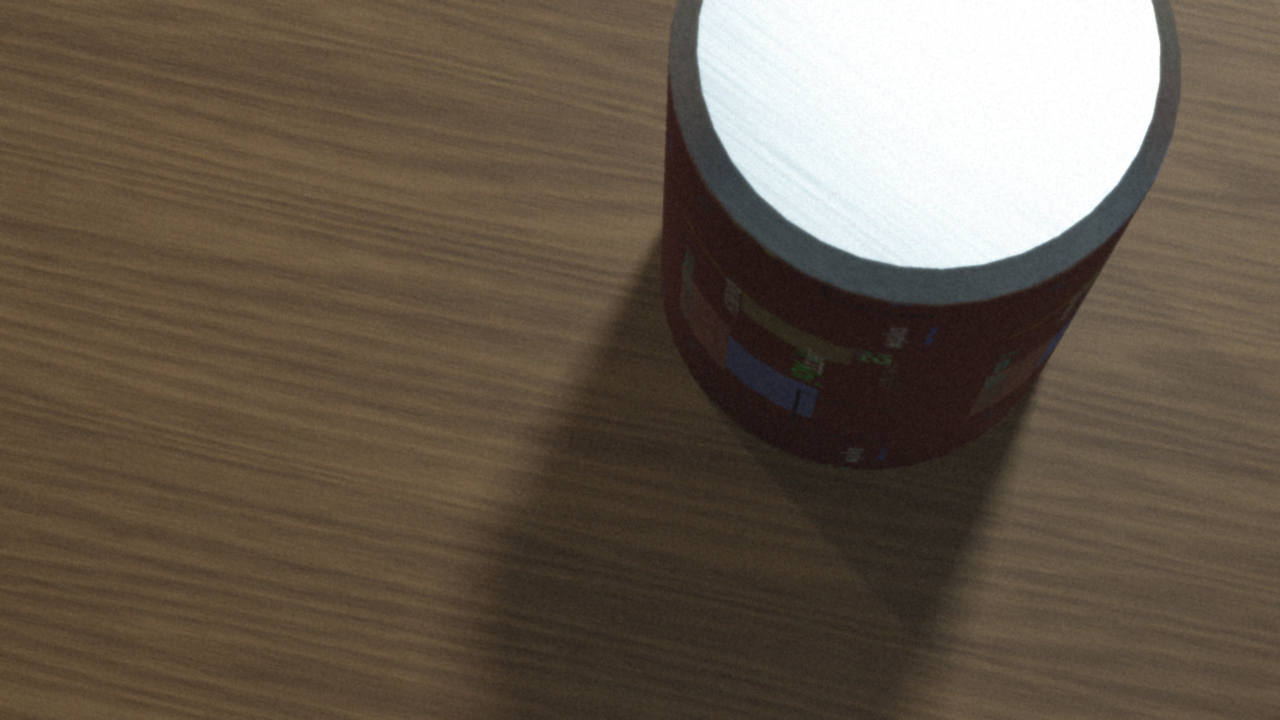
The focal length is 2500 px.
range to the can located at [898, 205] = 35.1 cm
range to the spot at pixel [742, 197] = 35.3 cm
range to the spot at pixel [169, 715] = 44.1 cm
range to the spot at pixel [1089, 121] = 35.5 cm
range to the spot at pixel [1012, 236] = 35.0 cm
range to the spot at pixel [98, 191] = 46.8 cm
